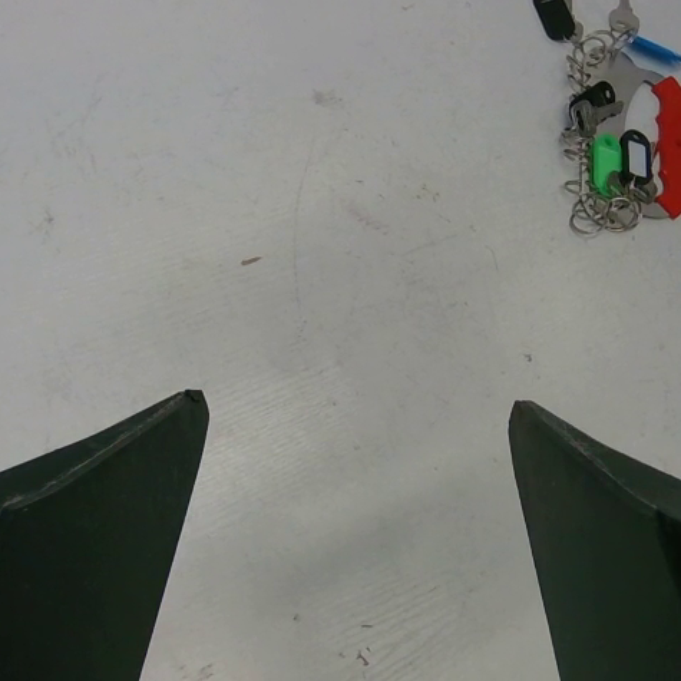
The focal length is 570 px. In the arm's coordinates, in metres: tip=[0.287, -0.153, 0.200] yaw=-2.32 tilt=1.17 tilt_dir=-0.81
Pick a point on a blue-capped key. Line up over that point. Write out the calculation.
Blue-capped key: pixel (657, 53)
Going straight down, the gripper lands at: (324, 463)
Offset right in the picture ≈ 0.245 m
Offset up in the picture ≈ 0.314 m
Picture right, in the arm's axes = (cos(yaw), sin(yaw)) = (cos(-2.32), sin(-2.32)) = (-0.681, -0.732)
Picture up, in the arm's axes = (-sin(yaw), cos(yaw)) = (0.732, -0.681)
Move = offset right · picture right + offset up · picture up = 0.245 · (-0.681, -0.732) + 0.314 · (0.732, -0.681) = (0.063, -0.393) m
Goal = tip + move = (0.287, -0.153) + (0.063, -0.393) = (0.350, -0.546) m
Length of the move = √(0.063² + (-0.393)²) = 0.398 m
Lined up before the move (within 0.02 m)? 0.398 ≥ 0.02, so no
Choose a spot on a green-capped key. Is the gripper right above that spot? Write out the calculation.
Green-capped key: pixel (607, 159)
Going straight down, the gripper lands at: (324, 463)
Offset right in the picture ≈ 0.190 m
Offset up in the picture ≈ 0.212 m
Picture right, in the arm's axes = (cos(yaw), sin(yaw)) = (cos(-2.32), sin(-2.32)) = (-0.681, -0.732)
Picture up, in the arm's axes = (-sin(yaw), cos(yaw)) = (0.732, -0.681)
Move = offset right · picture right + offset up · picture up = 0.190 · (-0.681, -0.732) + 0.212 · (0.732, -0.681) = (0.026, -0.283) m
Goal = tip + move = (0.287, -0.153) + (0.026, -0.283) = (0.313, -0.436) m
Length of the move = √(0.026² + (-0.283)²) = 0.284 m
Lined up (within 0.02 m)? 0.284 ≥ 0.02, so no
